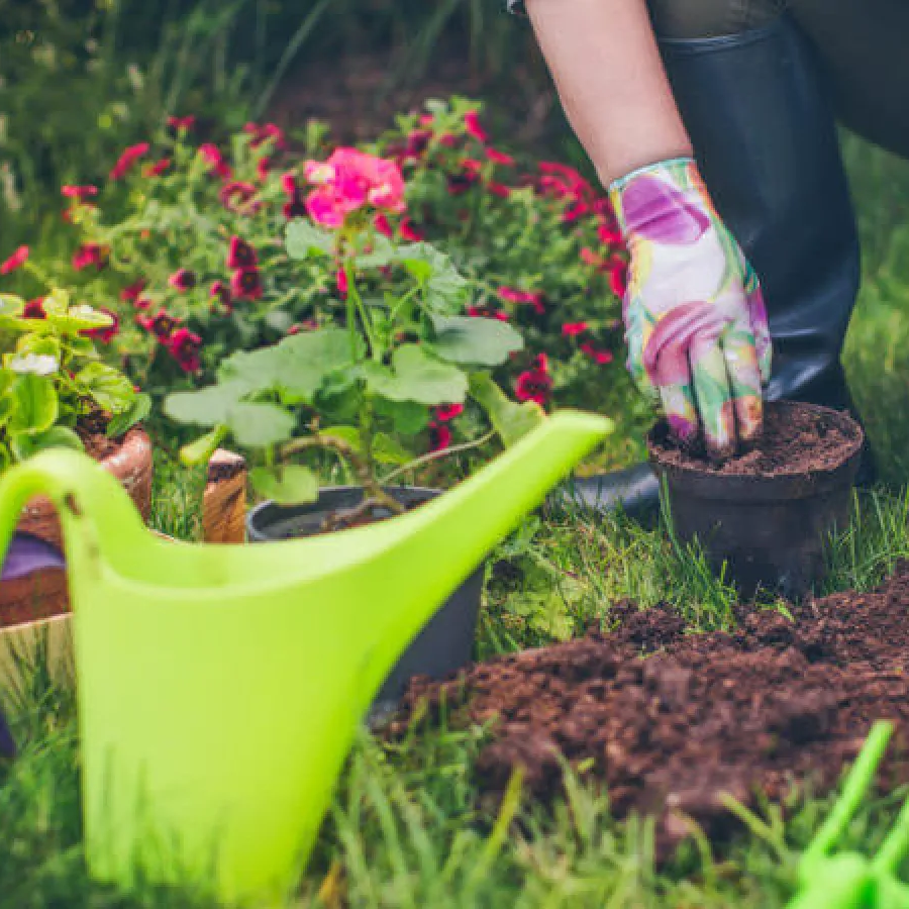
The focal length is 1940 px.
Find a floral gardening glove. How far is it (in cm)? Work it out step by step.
Position in the image: (693, 308)
Edges: (654, 166), (731, 453)
Apparent size = sqrt((731 - 654)**2 + (453 - 166)**2) = 297 px
Physical size ~ 18.1 cm
Distance from the camera = focal length * physical size / apparent size = 1940 * 18.1 / 297 = 118.2 cm
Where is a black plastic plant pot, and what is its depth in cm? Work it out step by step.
Position in the image: (434, 634)
Edges: (265, 502), (465, 665)
Apparent size = sqrt((465 - 265)**2 + (665 - 502)**2) = 258 px
Physical size ~ 14.2 cm
Distance from the camera = focal length * physical size / apparent size = 1940 * 14.2 / 258 = 106.8 cm
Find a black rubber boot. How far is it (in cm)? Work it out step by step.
Position in the image: (768, 215)
Edges: (650, 516), (782, 16)
Apparent size = sqrt((782 - 650)**2 + (516 - 16)**2) = 517 px
Physical size ~ 35.1 cm
Distance from the camera = focal length * physical size / apparent size = 1940 * 35.1 / 517 = 131.7 cm
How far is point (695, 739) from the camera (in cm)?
98.2
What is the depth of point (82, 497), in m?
0.89
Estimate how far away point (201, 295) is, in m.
1.49
